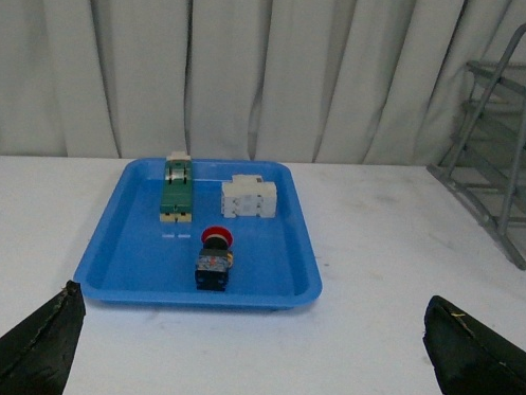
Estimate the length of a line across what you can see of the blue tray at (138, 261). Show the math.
Real size ≈ 26.4 cm
Edges: (96, 229), (309, 237)
Size in the image = √((309 - 96)² + (237 - 229)²) = 213 px
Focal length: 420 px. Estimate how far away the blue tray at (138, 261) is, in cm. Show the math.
Distance = focal length × real size / size in the image = 420 × 26.4 / 213 = 52.1 cm
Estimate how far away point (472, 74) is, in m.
0.66
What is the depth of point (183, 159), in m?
0.66
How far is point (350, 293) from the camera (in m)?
0.48
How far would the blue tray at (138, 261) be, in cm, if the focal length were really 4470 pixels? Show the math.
Distance = focal length × real size / size in the image = 4470 × 26.4 / 213 = 554.0 cm
